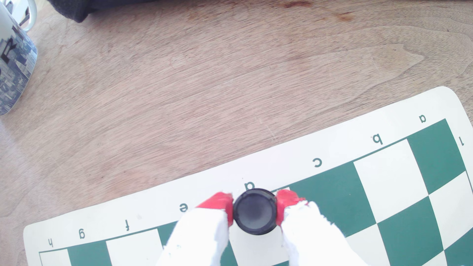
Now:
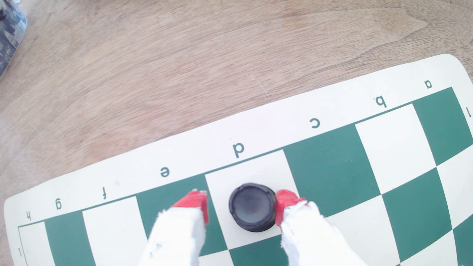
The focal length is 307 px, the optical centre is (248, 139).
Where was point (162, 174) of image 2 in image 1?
[181, 209]
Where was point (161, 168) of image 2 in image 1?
[180, 204]
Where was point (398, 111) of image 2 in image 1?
[393, 147]
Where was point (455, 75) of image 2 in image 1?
[449, 106]
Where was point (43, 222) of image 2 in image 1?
[66, 249]
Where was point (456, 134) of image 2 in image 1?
[447, 164]
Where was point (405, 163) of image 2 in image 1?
[399, 194]
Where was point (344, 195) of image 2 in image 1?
[343, 225]
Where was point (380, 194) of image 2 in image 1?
[375, 223]
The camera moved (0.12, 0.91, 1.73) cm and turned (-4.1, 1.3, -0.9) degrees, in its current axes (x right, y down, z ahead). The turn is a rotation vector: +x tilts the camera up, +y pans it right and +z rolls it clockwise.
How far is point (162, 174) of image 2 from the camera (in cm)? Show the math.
Same point in image 1: (181, 209)
Lens distortion: small
With the camera's turn undone = (181, 209) rotated by (4.1, -1.3, 0.9) degrees = (174, 185)
Disparity in x = 174 - 162 = 12 px
Pixels from centre = 174 - 248 = -74 px
Depth = (focal length × move right - pixels from centre × move ahead) / disparity = (307 × 0.12 - (-74) × 1.73) / 12 = (36.84 - (-128.02)) / 12 = 164.86 / 12 = 13.7 cm
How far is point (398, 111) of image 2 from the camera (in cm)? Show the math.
Same point in image 1: (393, 147)
Lens distortion: too large to triangulate
Estimated depth ≈ 13.9 cm
